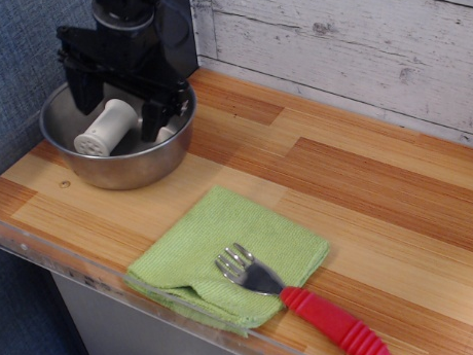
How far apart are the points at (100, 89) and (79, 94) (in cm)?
3.0
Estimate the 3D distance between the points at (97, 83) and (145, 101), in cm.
6.3
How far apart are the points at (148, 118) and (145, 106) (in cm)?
1.2
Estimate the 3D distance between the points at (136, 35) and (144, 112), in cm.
6.5
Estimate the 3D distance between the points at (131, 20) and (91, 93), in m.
0.106
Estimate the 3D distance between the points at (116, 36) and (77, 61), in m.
0.055
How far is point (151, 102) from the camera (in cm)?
45.4
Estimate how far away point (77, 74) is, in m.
0.458
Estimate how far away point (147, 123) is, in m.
0.473
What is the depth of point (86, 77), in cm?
47.0
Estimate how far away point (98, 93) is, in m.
0.502
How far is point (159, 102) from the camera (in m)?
0.455
